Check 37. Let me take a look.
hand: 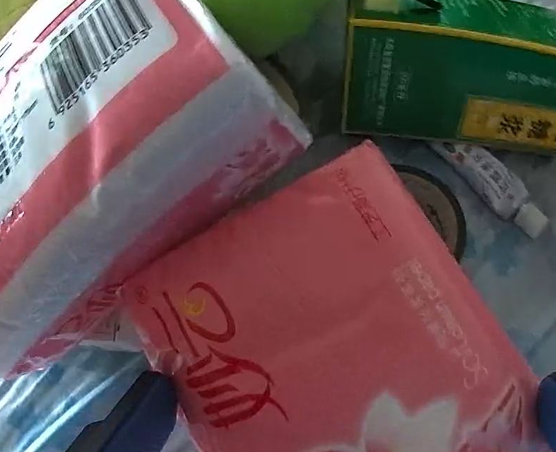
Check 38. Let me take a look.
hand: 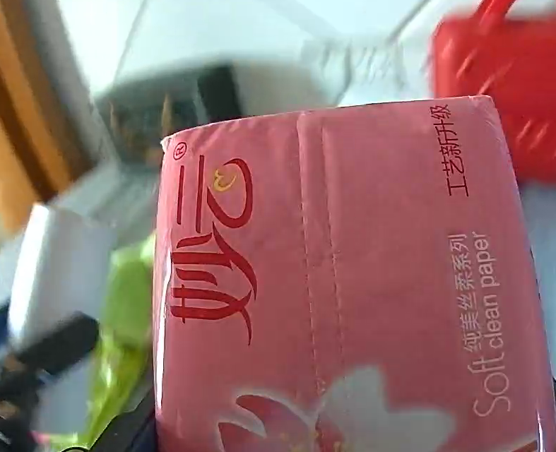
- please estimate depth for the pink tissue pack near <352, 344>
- around 3.1 inches
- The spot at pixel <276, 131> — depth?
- around 3.9 inches
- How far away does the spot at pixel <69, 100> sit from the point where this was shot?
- around 37.0 inches
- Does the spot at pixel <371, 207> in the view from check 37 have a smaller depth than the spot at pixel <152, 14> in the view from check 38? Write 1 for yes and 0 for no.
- 1
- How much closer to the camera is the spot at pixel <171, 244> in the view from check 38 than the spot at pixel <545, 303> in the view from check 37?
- 2.3 inches
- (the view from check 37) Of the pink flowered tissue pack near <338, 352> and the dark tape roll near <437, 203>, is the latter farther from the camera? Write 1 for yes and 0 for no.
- 1
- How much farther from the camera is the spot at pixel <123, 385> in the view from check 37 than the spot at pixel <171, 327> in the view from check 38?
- 2.8 inches
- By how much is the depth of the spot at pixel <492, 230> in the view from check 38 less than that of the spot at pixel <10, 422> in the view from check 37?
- 3.0 inches
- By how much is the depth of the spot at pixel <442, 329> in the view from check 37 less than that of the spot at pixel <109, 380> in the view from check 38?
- 13.1 inches
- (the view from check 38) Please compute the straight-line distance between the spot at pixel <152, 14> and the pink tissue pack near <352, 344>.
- around 33.0 inches
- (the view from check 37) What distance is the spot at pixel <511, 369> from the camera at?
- around 3.9 inches
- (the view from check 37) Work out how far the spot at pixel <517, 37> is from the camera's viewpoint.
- around 5.6 inches
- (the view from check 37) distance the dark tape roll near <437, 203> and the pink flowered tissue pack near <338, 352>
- around 3.5 inches
